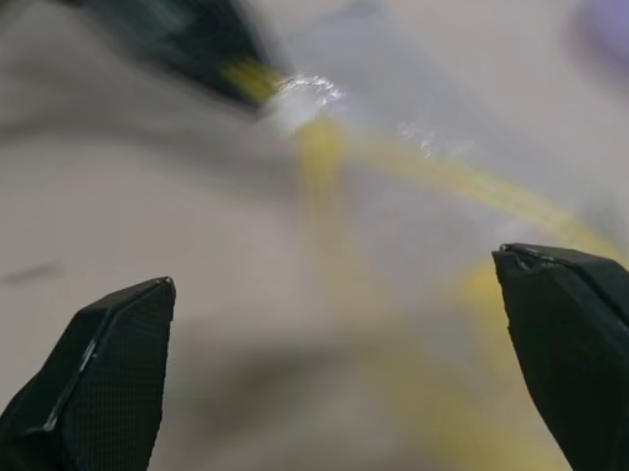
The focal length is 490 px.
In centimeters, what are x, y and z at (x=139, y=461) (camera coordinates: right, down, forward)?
(-2.9, 3.7, 7.9)

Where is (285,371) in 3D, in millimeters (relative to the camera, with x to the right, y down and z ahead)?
(-9, 43, 154)

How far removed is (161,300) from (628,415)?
79mm

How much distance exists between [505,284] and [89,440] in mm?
79

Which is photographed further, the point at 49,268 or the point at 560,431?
the point at 49,268

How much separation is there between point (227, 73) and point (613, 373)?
0.108 meters

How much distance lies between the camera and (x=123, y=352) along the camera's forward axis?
0.076 m

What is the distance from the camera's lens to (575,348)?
73 millimetres

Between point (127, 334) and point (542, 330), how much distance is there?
2.70 inches

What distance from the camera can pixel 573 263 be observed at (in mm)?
79

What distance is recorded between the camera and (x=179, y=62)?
126 millimetres

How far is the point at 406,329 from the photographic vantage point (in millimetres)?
183

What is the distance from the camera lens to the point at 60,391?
0.062m

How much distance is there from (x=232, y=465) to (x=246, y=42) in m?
0.110

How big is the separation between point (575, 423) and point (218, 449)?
0.087m

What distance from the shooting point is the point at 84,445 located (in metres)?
0.063

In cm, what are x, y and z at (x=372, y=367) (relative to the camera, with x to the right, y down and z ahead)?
(2.0, 4.5, 16.9)

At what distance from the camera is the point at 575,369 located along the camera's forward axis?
0.074 meters

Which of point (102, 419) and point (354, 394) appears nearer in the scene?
point (102, 419)

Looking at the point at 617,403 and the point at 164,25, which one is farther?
the point at 164,25

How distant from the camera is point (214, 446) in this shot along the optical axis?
12.6 centimetres
